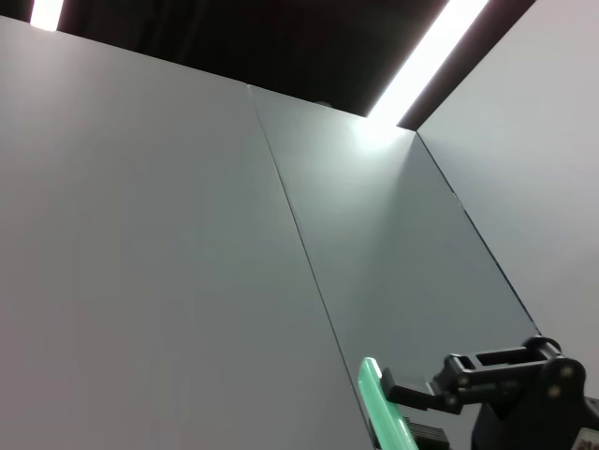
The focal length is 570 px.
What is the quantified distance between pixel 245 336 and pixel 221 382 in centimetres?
6.7

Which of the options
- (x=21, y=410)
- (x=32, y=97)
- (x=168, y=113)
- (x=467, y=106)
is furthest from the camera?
(x=467, y=106)

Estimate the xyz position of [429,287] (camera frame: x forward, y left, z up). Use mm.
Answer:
(843, -200, -88)

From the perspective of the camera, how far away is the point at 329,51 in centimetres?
243.0

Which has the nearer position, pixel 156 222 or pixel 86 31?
pixel 156 222

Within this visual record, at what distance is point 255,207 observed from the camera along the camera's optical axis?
76.8 centimetres

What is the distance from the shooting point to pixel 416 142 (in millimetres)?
1162

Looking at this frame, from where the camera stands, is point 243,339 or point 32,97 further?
point 32,97

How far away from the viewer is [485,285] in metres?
0.921

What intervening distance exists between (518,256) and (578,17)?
1.304ft

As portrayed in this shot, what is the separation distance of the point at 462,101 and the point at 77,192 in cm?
76.6

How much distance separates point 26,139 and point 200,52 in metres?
1.725

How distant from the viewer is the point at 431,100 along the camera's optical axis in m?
2.464

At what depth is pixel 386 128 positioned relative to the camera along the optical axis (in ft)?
3.721

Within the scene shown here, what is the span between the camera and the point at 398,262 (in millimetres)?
847

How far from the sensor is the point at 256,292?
2.185 ft

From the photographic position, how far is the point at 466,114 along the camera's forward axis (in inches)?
43.13

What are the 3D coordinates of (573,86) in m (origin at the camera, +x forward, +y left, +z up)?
(0.919, -0.446, 0.225)

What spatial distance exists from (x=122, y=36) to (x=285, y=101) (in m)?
1.345

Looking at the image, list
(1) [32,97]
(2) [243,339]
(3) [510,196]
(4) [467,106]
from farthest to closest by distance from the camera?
(4) [467,106]
(3) [510,196]
(1) [32,97]
(2) [243,339]

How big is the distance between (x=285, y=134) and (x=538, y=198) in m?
0.426

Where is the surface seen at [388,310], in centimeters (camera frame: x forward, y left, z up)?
(76.1, -12.7, -11.1)

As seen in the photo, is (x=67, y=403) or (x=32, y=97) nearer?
(x=67, y=403)
